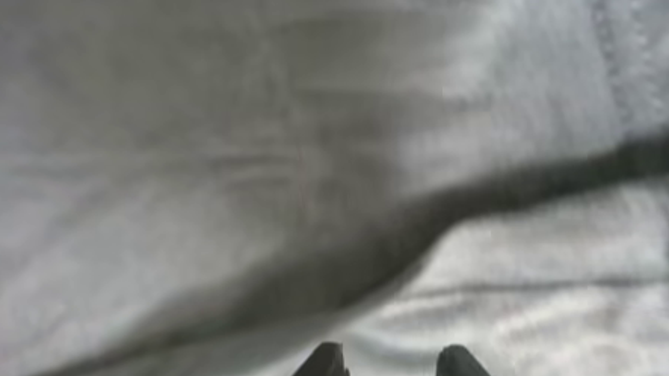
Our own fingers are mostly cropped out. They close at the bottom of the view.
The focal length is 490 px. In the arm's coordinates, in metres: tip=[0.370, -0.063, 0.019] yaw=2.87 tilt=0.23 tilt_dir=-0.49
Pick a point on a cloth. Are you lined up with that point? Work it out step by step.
Cloth: pixel (292, 132)
Where the gripper would land: (413, 295)
Error right in the picture: about -0.029 m
Error up in the picture: about 0.039 m
Picture right, in the arm's axes = (cos(yaw), sin(yaw)) = (cos(2.87), sin(2.87)) = (-0.963, 0.268)
Picture up, in the arm's axes = (-sin(yaw), cos(yaw)) = (-0.268, -0.963)
Move = error right * picture right + error up * picture up = -0.029 * (-0.963, 0.268) + 0.039 * (-0.268, -0.963) = (0.017, -0.045) m
Target = tip + move = (0.370, -0.063) + (0.017, -0.045) = (0.387, -0.108) m
Distance to move = sqrt(0.017^2 + (-0.045)^2) = 0.048 m
Lined up (within 0.02 m)? 0.048 >= 0.02, so no
